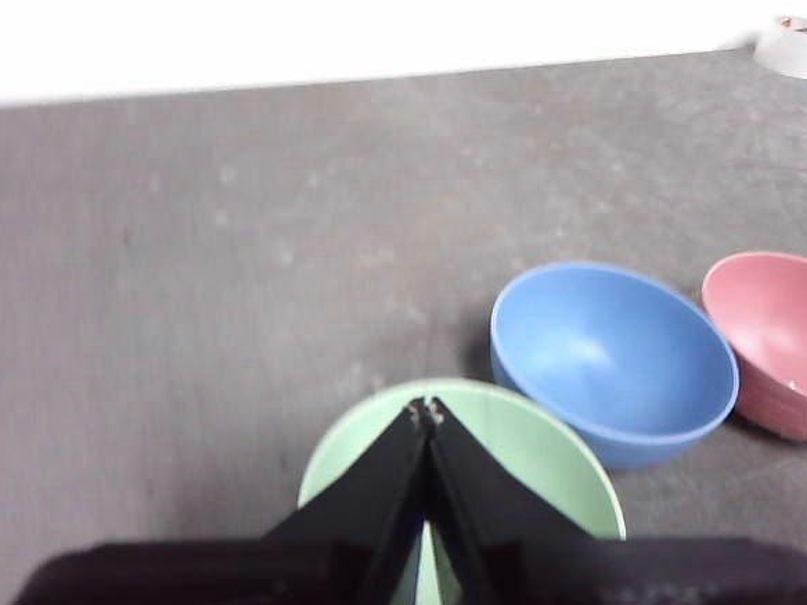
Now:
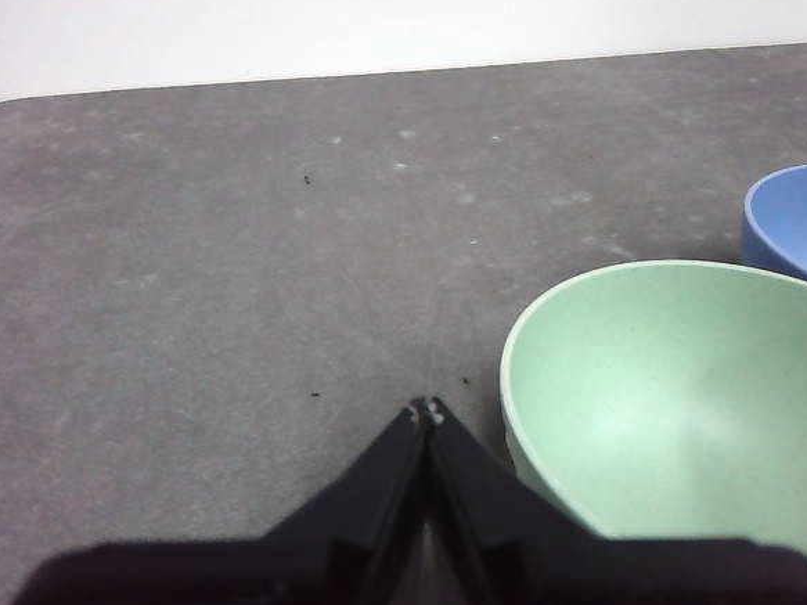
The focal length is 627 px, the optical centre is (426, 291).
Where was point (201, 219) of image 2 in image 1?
[21, 299]
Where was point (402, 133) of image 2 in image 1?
[223, 175]
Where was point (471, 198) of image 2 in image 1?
[290, 259]
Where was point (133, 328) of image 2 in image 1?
out of view
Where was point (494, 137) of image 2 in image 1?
[311, 181]
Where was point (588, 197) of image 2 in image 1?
[391, 255]
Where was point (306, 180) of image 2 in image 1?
[127, 242]
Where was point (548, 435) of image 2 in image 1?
hidden
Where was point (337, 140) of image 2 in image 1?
[155, 186]
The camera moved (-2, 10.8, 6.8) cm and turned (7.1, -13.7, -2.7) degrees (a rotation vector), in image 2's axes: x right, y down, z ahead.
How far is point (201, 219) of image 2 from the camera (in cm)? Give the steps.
In image 1: (21, 299)
Lens distortion: small
Without the rotation = (21, 299) rotated by (-7.1, 13.7, 2.7) degrees = (205, 358)
Parallax in y = 358 - 219 = 139 px
Pixels from centre = 358 - 291 = 67 px
Depth = (focal length * move down - pixels from centre * move ahead) / parallax = (627 * 10.8 - 67 * 6.8) / 139 = (6771.6 - 455.6) / 139 = 6316 / 139 = 45.4 cm
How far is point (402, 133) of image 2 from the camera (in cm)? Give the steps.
In image 1: (223, 175)
Lens distortion: small
Without the rotation = (223, 175) rotated by (-7.1, 13.7, 2.7) degrees = (385, 252)
Parallax in y = 252 - 133 = 119 px
Pixels from centre = 252 - 291 = -39 px
Depth = (focal length * move down - pixels from centre * move ahead) / parallax = (627 * 10.8 - (-39) * 6.8) / 119 = (6771.6 - (-265.2)) / 119 = 7036.8 / 119 = 59.1 cm
